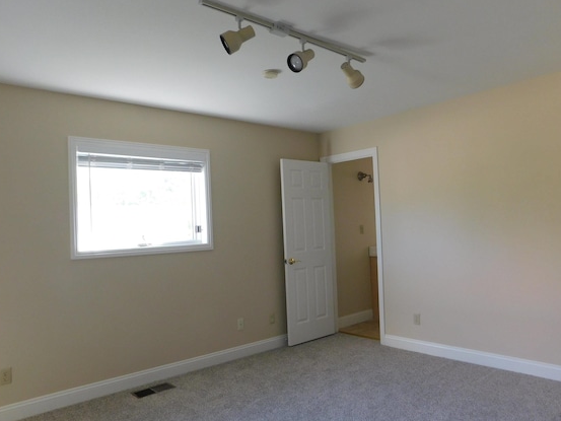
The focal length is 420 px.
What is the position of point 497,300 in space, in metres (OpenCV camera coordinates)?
(1.91, 0.79, 3.61)

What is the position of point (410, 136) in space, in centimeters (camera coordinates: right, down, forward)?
(133, -76, 427)

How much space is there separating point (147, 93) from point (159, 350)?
7.36 ft

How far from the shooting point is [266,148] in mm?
4708

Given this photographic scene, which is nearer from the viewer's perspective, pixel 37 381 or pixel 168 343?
pixel 37 381

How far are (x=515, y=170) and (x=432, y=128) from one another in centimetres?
90

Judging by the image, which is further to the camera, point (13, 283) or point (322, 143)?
point (322, 143)

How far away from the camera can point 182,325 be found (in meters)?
3.95

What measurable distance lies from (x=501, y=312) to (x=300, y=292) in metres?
2.05

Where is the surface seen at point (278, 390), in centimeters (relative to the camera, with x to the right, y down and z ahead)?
(-1, 145, 336)

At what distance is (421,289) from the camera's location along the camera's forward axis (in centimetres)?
418

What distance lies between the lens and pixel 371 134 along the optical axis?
463 centimetres

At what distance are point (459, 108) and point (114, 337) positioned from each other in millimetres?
3698

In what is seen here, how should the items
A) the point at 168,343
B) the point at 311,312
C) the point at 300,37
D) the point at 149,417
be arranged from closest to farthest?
the point at 300,37 < the point at 149,417 < the point at 168,343 < the point at 311,312

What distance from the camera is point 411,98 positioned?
3869 mm

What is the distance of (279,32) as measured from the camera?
7.86ft

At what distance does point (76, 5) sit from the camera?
7.02 feet

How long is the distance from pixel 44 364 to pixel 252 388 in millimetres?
1599

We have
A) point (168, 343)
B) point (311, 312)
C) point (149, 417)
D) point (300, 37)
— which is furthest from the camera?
point (311, 312)

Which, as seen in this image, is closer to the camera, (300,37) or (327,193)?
(300,37)

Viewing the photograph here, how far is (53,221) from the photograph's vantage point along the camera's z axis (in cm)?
331

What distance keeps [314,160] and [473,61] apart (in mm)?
2445

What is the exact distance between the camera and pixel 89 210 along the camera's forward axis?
3.54 meters
